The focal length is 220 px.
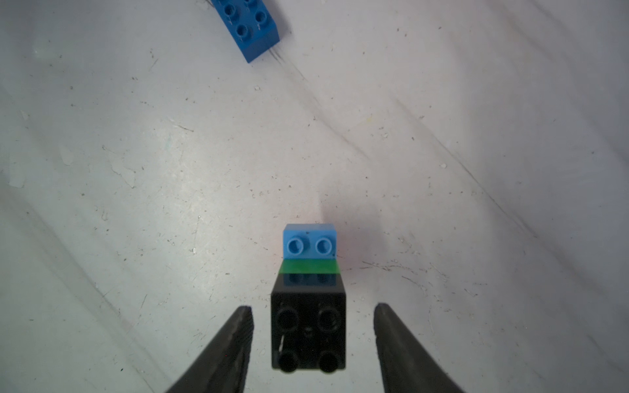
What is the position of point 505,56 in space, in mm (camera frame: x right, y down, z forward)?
(159, -103, 181)

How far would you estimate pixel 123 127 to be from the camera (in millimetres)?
185

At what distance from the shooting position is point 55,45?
182mm

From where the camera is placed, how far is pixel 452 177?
18.5cm

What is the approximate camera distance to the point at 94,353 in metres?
0.193

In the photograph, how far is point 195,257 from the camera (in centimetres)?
18.9

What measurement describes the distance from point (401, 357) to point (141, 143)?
0.223m

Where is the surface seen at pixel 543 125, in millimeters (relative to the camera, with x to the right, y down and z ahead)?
(193, -52, 183)

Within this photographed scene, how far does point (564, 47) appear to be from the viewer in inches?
7.08

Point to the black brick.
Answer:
(307, 326)

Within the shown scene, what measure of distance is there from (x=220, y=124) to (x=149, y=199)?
8.5 cm

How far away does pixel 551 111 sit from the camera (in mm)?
182

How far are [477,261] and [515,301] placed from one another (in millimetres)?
47

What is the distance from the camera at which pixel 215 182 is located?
0.186 meters

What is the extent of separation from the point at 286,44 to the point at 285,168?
0.095 metres
